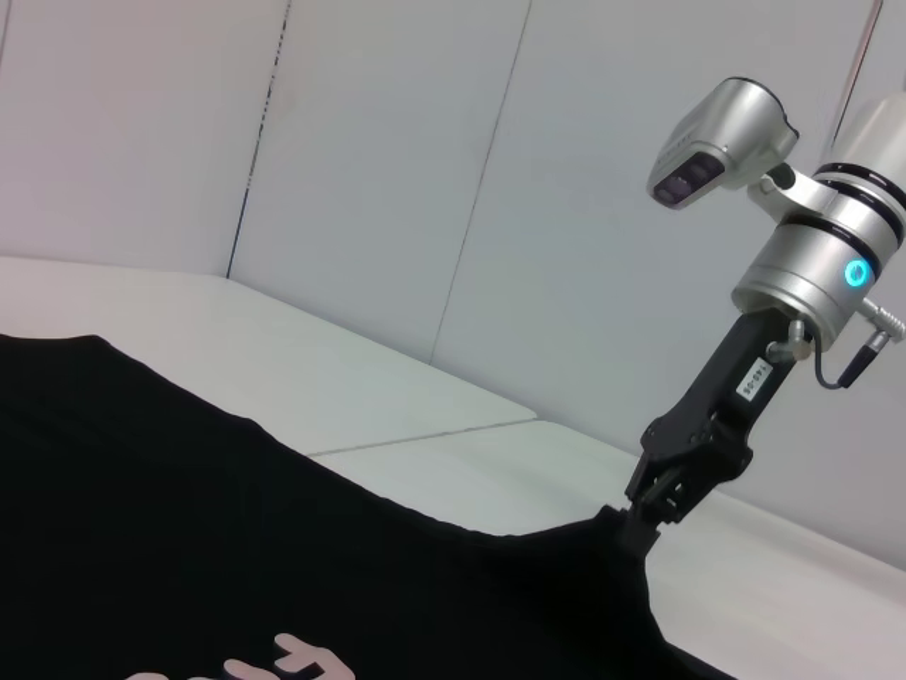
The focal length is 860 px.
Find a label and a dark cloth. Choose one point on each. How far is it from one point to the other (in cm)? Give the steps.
Label: pixel (759, 371), depth: about 52.9 cm
Dark cloth: pixel (171, 539), depth: about 48.4 cm
Offset across the image: about 35.6 cm
Depth offset = 52.9 - 48.4 = 4.5 cm
Total distance = sqrt(offset across the image^2 + depth offset^2) = sqrt(35.6^2 + 4.5^2) = 35.9 cm
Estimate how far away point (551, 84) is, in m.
1.02
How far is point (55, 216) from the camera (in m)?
1.05
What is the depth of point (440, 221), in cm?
110.3
